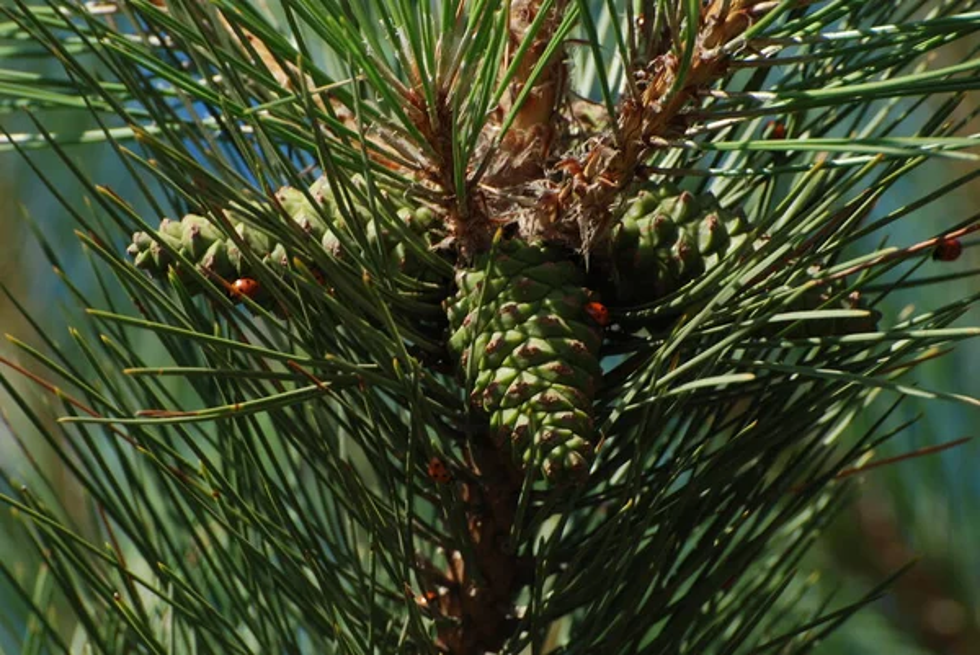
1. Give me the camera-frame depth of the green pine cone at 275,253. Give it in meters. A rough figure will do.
~0.48 m.
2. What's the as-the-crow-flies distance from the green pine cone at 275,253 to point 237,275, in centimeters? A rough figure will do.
~1 cm.
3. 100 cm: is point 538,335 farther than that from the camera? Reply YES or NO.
NO.
